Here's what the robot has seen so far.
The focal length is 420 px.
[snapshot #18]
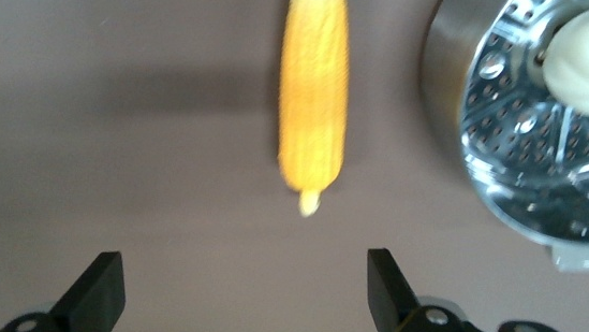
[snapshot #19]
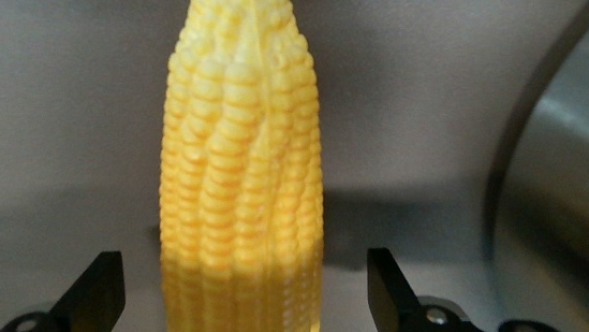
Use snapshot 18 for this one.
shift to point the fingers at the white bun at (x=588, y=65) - 226 mm right and 73 mm up
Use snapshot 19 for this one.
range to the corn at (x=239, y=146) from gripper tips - 84 mm
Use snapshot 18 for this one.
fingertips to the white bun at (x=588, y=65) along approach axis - 123 mm
